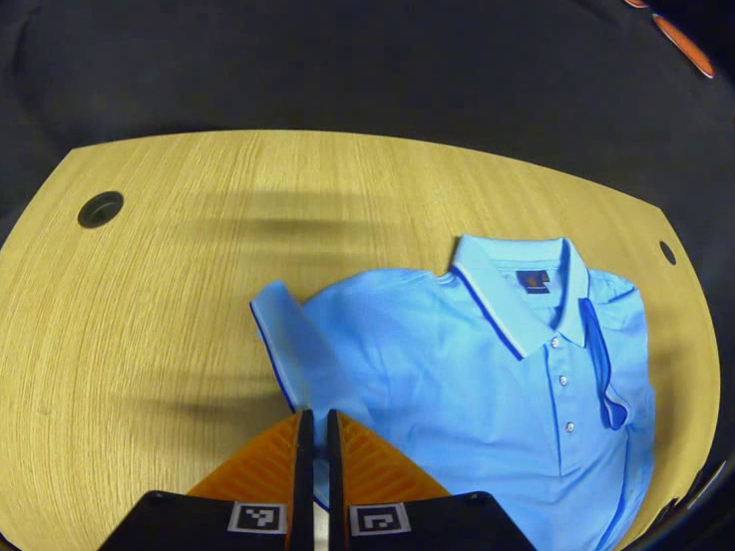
From this vantage point, how far off is the placket @ (x=562, y=399)? Measure in centimetres. 21.9
From the camera, how far is the wooden counter @ (x=111, y=336)? Measure in centimetres. 18.3
distance camera the surface at (x=138, y=473)
Measure in centimetres. 13.4
Does the light-blue polo shirt @ (x=481, y=376) lie farther from the camera than the surface at (x=467, y=435)? Reply YES or NO. YES
